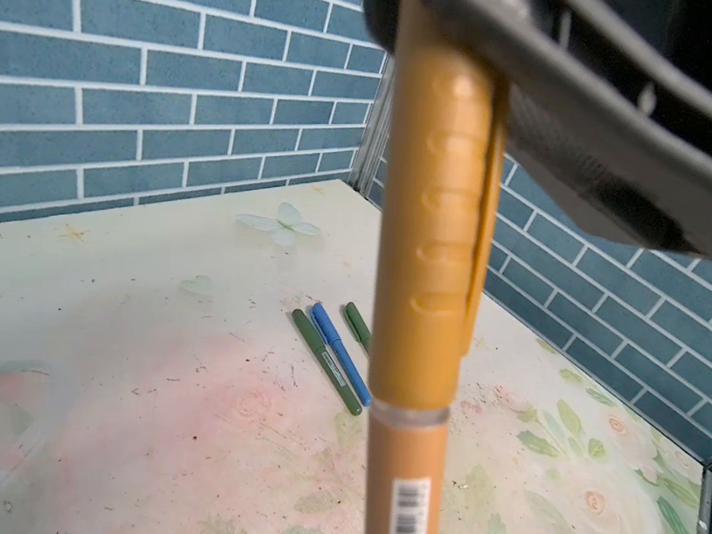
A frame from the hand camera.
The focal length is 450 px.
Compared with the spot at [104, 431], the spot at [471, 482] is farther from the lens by 65 millimeters.
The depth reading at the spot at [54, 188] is 511 millimeters.
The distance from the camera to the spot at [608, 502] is 449 millimeters.
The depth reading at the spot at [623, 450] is 522 millimeters.
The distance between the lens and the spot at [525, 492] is 424 millimeters.
